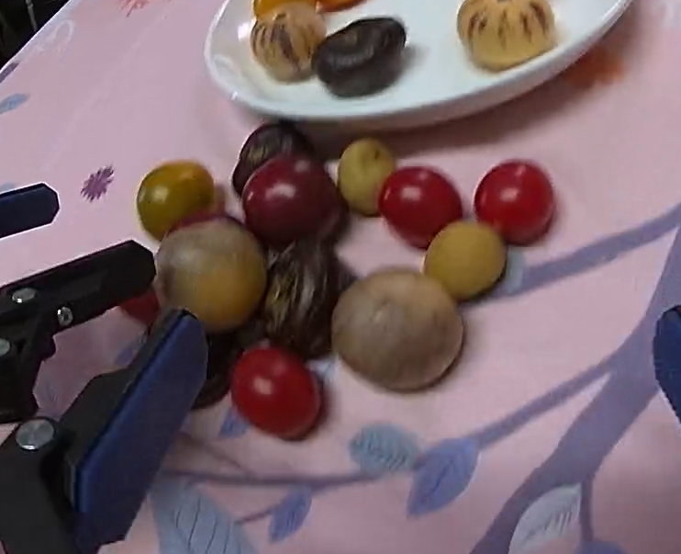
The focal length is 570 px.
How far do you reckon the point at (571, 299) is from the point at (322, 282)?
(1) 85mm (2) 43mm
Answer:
(1)
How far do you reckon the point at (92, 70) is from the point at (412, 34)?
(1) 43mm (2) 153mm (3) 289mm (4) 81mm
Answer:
(3)
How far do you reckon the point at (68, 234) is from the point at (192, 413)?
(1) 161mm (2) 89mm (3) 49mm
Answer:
(1)
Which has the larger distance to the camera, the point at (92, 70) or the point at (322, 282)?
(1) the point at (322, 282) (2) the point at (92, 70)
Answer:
(2)
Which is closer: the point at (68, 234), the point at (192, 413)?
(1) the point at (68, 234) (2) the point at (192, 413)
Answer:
(2)
